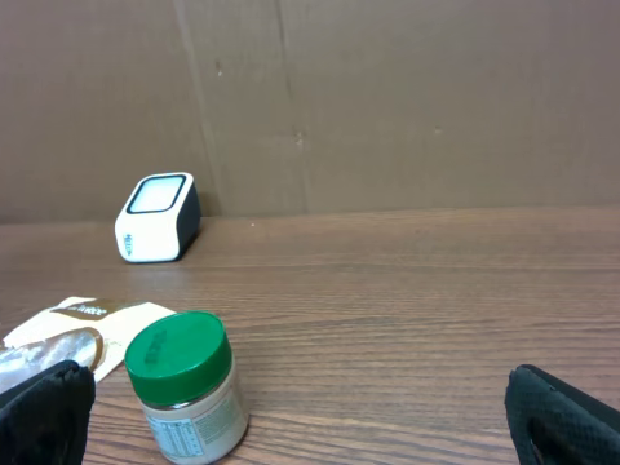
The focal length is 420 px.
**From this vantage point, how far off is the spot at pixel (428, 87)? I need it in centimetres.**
54.3cm

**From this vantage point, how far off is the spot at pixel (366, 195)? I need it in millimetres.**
631mm

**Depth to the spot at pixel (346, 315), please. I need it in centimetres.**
41.6cm

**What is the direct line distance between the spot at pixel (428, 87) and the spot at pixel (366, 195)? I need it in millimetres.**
174mm

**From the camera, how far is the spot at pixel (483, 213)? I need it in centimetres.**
58.1cm

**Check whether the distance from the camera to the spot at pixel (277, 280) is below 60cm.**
Yes

